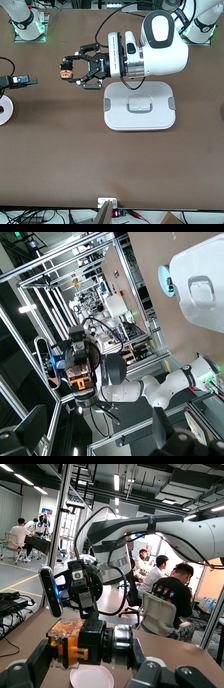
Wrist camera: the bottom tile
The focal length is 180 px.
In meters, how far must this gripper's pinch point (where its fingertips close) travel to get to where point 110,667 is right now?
0.793

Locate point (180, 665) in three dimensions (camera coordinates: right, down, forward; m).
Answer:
(0.387, 0.507, 1.035)

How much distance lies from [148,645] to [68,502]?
1042mm

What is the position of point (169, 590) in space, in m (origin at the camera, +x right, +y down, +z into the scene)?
(0.700, 0.173, 2.224)

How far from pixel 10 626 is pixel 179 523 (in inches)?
38.52

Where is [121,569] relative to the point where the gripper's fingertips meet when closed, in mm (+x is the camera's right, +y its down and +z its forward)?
(44, -80, 287)

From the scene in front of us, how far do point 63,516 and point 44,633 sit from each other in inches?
28.81

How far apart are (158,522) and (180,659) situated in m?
0.963

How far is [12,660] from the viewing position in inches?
29.19

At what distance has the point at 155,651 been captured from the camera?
111.5 centimetres

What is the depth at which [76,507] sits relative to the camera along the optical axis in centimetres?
112.2

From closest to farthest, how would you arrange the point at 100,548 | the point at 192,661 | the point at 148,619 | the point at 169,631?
the point at 100,548 → the point at 192,661 → the point at 169,631 → the point at 148,619

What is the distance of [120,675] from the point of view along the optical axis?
2.711 feet

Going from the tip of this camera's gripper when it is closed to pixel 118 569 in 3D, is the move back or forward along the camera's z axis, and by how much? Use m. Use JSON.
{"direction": "forward", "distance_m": 0.280}

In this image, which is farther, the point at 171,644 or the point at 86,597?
the point at 171,644

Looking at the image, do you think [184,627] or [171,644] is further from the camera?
[184,627]

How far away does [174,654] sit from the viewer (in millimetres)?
1139

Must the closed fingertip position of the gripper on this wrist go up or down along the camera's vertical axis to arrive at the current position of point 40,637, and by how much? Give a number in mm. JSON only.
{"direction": "down", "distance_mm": 266}

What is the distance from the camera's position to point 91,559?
17.11 inches

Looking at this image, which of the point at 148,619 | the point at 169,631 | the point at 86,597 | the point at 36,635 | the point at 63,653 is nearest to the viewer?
the point at 63,653

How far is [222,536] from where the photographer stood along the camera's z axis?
1.411 feet

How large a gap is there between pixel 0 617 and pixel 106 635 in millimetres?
1062

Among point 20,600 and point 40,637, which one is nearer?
point 40,637

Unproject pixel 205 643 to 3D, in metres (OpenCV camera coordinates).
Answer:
(0.690, 0.496, 1.354)

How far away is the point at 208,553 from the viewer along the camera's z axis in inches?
17.30

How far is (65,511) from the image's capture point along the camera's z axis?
1.134 m

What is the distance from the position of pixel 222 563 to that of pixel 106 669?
2.105 ft
